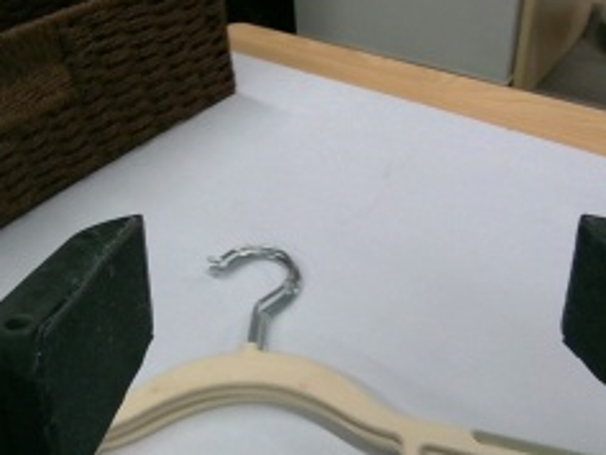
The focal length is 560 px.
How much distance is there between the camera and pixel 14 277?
1.153 feet

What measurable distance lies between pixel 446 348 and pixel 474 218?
0.102 metres

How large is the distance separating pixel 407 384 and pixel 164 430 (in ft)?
0.382

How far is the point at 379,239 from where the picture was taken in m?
0.344

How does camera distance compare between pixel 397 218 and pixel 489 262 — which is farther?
pixel 397 218

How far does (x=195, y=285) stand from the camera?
33.2cm

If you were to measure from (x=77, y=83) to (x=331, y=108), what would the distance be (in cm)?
19.8

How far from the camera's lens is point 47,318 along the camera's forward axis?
0.067 metres

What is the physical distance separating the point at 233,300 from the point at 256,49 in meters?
0.381

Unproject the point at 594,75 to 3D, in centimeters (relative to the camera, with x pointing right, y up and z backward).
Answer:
(87.0, 45.4, -162.8)

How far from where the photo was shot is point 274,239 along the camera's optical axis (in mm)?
354

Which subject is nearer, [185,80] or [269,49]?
[185,80]

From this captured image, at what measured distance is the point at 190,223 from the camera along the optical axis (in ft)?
1.227

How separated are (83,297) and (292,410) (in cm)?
20.5

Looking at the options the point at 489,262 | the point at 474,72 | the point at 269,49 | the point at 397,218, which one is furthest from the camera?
the point at 474,72

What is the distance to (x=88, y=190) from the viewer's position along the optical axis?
413 millimetres

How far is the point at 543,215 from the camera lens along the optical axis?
343 mm

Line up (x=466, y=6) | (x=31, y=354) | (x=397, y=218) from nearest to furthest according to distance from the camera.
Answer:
(x=31, y=354) → (x=397, y=218) → (x=466, y=6)

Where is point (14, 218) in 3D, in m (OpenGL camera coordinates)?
(-0.203, 0.006, -0.392)

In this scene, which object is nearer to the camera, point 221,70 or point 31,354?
point 31,354

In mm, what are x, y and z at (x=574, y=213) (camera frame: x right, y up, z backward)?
(169, 9, -343)

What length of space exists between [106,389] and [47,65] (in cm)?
33.8

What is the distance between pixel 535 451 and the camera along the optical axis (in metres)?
0.236
